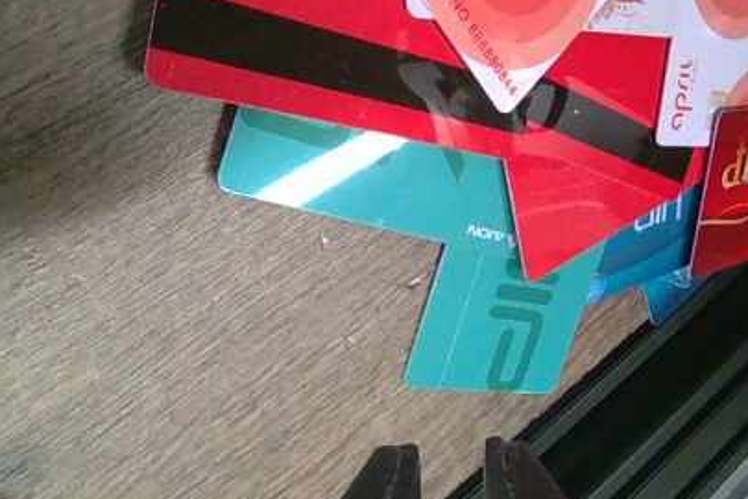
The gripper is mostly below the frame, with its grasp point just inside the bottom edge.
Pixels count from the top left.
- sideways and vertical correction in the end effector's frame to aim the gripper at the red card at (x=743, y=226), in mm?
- right by 99mm and down by 32mm
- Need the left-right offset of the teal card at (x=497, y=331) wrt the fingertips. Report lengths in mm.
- right by 12mm
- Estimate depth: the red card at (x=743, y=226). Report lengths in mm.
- 244mm
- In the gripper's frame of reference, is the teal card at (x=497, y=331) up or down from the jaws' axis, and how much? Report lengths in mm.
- down by 37mm
